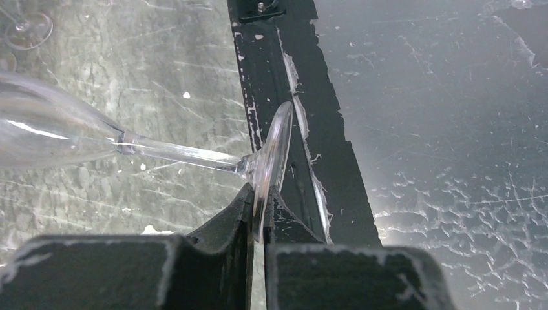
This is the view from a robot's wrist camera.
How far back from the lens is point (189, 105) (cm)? Its depth is about 35.8 centimetres.
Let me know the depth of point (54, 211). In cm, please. Close to 32.1 centimetres.
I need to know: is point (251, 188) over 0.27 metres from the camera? no
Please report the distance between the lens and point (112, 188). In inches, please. Approximately 12.9 inches.
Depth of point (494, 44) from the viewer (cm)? I'd say 37.0 centimetres.
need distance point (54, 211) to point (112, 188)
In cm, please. Roughly 7.0 centimetres in a straight line.
